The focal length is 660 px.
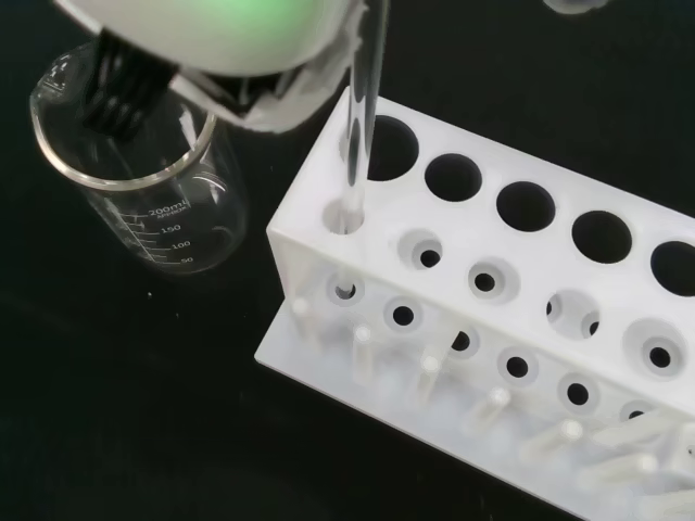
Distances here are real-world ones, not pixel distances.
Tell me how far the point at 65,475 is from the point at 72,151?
0.141 m

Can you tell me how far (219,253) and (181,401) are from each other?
7.1 centimetres

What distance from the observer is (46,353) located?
312 mm

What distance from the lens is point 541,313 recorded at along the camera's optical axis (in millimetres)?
226

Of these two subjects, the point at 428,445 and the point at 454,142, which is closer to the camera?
the point at 454,142

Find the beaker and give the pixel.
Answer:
(140,186)

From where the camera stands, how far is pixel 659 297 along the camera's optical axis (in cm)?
22.8

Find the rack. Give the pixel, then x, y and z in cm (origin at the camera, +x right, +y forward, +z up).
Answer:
[510,326], at (5.4, 22.4, -2.2)

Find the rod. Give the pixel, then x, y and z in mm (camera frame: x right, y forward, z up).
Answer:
(361, 98), at (3, 180, 44)

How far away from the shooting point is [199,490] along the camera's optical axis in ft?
0.947

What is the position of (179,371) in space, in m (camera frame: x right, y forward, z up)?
(-0.079, 0.308, -0.051)

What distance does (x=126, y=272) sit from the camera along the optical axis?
327mm

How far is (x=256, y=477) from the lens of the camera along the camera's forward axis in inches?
11.45

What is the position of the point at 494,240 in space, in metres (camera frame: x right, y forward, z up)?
(0.051, 0.236, 0.007)

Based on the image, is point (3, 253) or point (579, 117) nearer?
point (3, 253)

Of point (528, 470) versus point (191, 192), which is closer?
point (191, 192)

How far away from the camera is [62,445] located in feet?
0.972

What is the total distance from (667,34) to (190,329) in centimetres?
30.9

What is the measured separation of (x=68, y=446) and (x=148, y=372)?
1.78 inches

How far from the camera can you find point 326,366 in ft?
0.997
